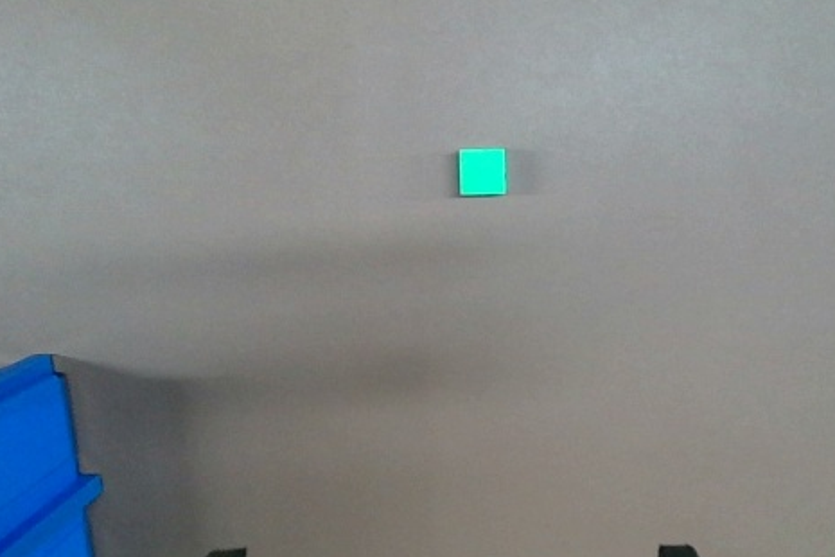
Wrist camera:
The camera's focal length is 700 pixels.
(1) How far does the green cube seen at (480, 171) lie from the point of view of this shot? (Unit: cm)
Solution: 54.8
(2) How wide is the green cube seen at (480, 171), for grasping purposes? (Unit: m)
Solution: 0.038
